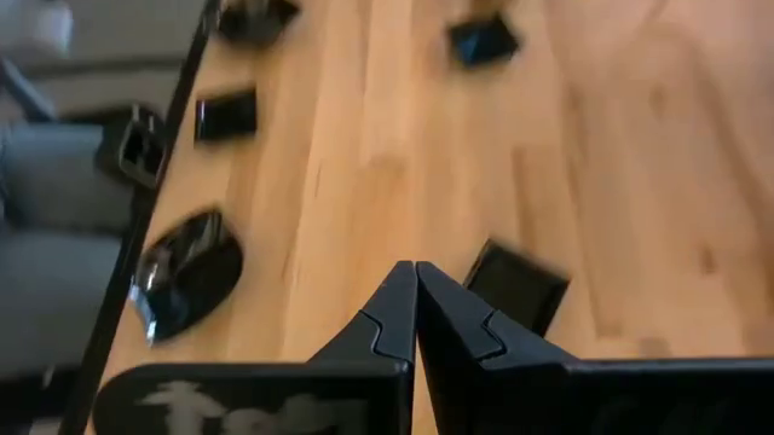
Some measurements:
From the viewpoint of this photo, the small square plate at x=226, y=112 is 0.384 m away.
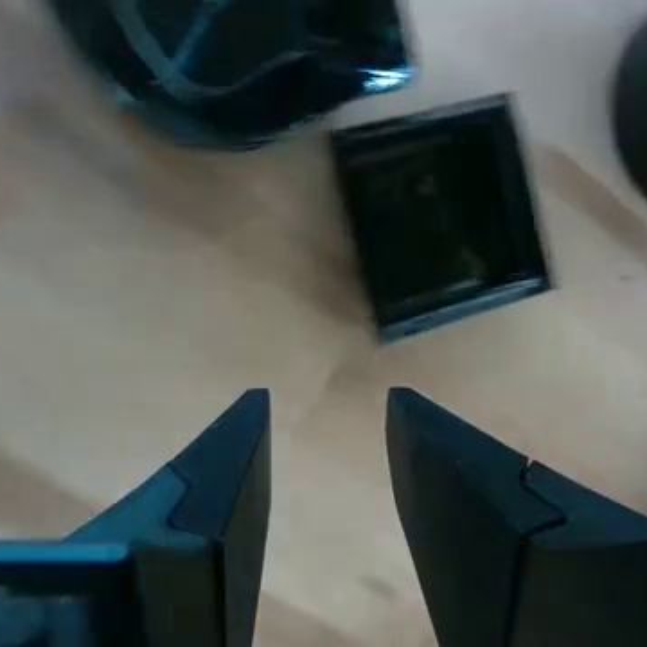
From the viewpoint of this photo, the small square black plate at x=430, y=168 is 0.183 m away.
